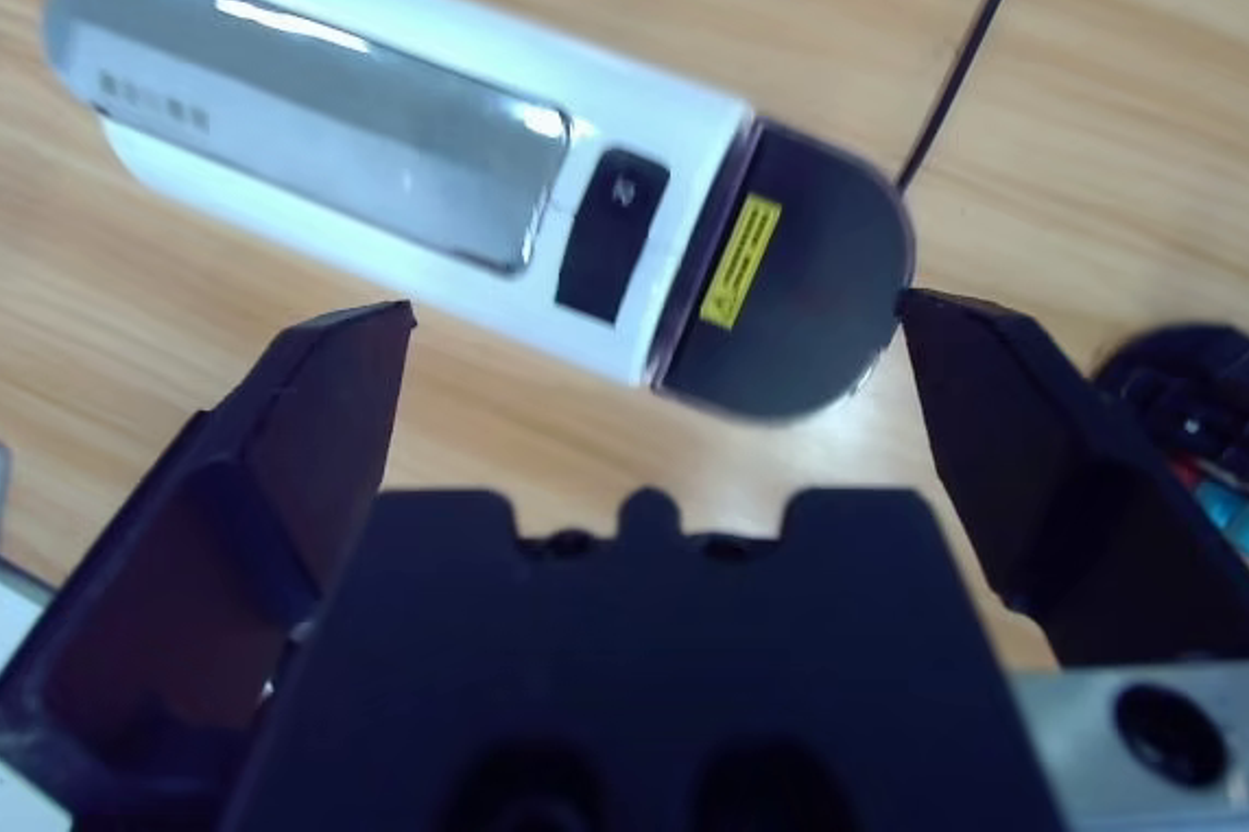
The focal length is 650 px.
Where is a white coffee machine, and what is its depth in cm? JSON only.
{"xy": [402, 147], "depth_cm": 18.2}
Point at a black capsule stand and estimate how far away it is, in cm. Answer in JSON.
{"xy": [1221, 407], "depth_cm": 34.5}
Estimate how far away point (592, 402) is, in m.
0.416
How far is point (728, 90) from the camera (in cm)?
38.0
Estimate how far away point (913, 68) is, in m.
0.363
